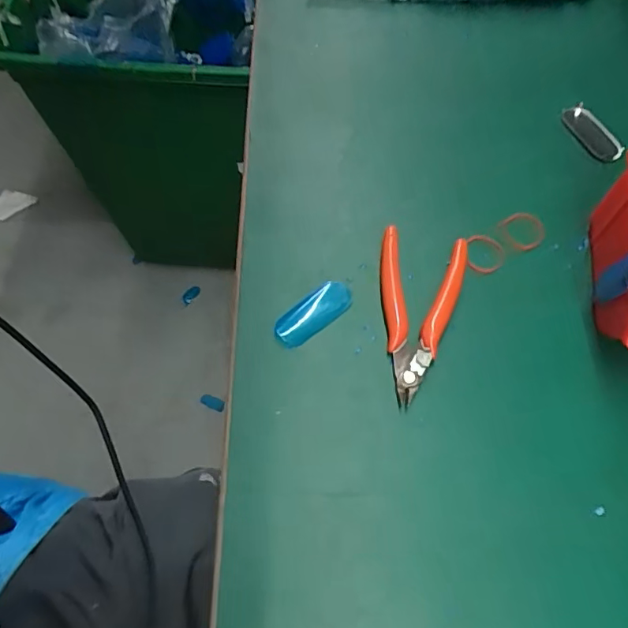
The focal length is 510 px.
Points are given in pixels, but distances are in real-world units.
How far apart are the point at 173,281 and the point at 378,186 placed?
946mm

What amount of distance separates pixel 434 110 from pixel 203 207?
572mm

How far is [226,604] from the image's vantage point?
268 millimetres

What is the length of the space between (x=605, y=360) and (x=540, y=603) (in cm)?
15.5

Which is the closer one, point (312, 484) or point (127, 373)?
point (312, 484)

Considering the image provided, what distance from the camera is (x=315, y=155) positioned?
1.322ft

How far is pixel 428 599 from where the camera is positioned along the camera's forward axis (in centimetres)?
27.3

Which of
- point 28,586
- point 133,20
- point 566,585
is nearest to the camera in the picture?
point 566,585

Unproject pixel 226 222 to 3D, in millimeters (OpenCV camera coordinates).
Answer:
(-164, -171, 963)

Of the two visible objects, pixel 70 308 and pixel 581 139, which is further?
pixel 70 308

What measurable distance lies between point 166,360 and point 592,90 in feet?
3.16

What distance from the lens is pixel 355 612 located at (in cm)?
26.9

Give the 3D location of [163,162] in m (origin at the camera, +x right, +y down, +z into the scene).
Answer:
(-0.242, -0.244, 0.826)

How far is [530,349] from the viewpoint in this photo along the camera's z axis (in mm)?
336

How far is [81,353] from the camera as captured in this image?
44.19 inches

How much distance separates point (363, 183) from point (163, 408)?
0.86 meters

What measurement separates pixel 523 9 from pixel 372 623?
516 millimetres

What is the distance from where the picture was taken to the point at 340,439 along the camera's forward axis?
1.008ft

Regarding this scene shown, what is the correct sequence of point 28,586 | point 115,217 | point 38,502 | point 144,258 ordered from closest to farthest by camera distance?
1. point 28,586
2. point 38,502
3. point 115,217
4. point 144,258

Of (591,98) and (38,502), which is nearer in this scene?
(591,98)

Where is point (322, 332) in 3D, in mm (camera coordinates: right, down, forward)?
(5, 12, 334)

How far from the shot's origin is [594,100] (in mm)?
428

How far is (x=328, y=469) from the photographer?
299 mm
